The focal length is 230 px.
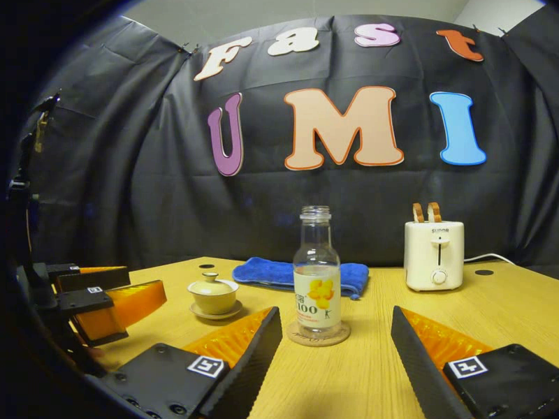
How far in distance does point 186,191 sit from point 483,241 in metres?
1.22

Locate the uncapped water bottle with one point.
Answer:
(316, 272)

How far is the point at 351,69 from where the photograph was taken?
2.201ft

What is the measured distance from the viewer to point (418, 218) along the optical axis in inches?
18.96

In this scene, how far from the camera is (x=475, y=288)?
1.116ft

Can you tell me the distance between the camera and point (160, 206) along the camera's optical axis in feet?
3.30

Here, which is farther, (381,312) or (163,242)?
(163,242)

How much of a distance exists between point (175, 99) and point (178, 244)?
2.736 feet

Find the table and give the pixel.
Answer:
[523, 321]

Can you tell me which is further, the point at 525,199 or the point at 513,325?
the point at 525,199

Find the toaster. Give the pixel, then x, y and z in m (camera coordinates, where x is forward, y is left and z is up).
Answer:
[434,255], at (0.383, -0.326, -0.114)

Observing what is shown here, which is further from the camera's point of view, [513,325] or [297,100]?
[297,100]

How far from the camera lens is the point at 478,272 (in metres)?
0.43

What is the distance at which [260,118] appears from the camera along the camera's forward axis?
2.667 feet

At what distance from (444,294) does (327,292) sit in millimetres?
318

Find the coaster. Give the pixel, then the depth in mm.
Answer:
(318, 335), 276 mm

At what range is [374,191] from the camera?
654 mm

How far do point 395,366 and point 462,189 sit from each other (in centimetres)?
64.8

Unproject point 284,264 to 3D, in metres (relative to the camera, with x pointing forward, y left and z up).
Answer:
(0.664, -0.009, -0.189)

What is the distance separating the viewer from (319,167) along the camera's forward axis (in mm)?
716

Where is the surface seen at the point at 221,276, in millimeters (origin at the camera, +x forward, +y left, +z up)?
(685, 198, -238)
